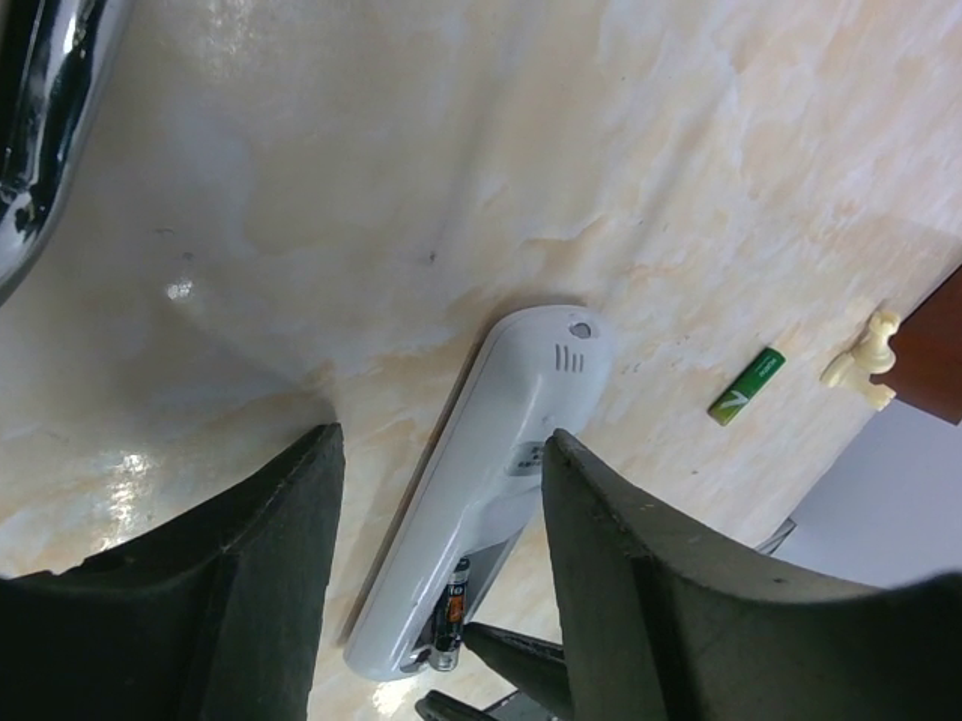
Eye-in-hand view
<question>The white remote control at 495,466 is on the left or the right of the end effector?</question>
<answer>right</answer>
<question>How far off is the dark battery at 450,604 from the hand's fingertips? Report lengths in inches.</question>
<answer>roughly 3.0 in</answer>
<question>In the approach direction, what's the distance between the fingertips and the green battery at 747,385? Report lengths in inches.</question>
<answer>roughly 4.3 in</answer>
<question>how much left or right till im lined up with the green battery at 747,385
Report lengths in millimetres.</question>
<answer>148 mm to the right</answer>
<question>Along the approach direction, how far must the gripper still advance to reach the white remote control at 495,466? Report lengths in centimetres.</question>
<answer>roughly 0.6 cm</answer>
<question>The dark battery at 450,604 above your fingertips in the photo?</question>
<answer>no</answer>
